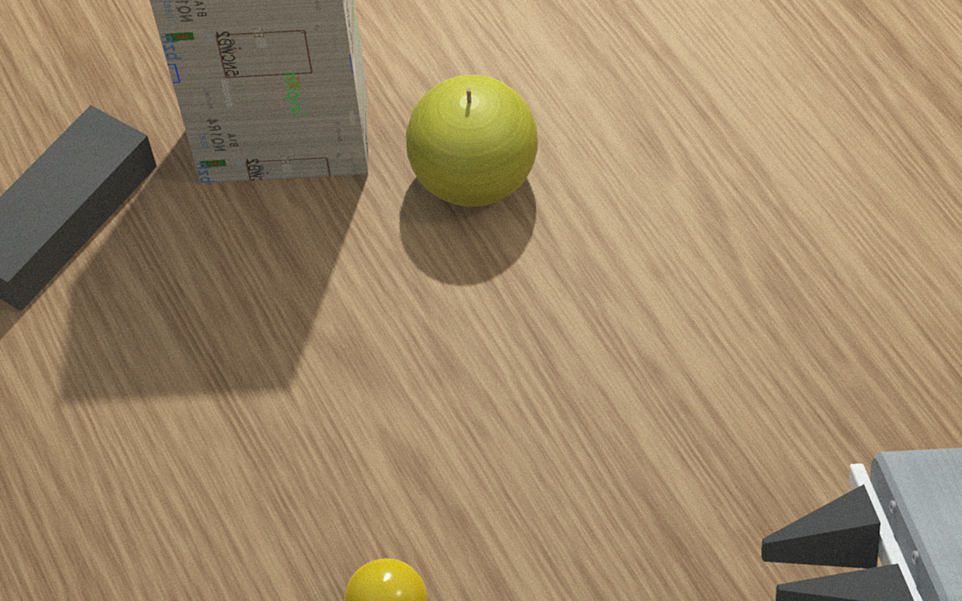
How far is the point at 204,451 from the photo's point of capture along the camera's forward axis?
0.925m

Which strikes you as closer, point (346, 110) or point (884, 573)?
point (884, 573)

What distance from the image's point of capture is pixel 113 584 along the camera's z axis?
2.904ft

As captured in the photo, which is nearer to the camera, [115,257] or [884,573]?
[884,573]

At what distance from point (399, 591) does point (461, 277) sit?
8.17 inches

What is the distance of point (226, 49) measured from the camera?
926 millimetres

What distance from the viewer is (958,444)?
2.989 feet

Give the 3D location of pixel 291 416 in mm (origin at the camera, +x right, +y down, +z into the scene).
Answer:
(-99, 61, 934)

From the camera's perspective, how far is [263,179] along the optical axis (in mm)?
1019

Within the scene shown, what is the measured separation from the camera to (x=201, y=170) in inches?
39.78

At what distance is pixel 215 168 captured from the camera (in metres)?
1.009

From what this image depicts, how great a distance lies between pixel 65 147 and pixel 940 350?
1.614 ft

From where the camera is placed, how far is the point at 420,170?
38.25 inches

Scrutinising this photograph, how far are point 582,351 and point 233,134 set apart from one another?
227 mm

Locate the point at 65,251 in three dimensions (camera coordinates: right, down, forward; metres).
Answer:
(-0.230, -0.027, 0.987)

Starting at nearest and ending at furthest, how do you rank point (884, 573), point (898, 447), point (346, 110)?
point (884, 573)
point (898, 447)
point (346, 110)

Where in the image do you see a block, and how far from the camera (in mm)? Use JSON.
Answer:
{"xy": [67, 200], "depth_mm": 982}

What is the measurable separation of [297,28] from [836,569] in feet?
1.258
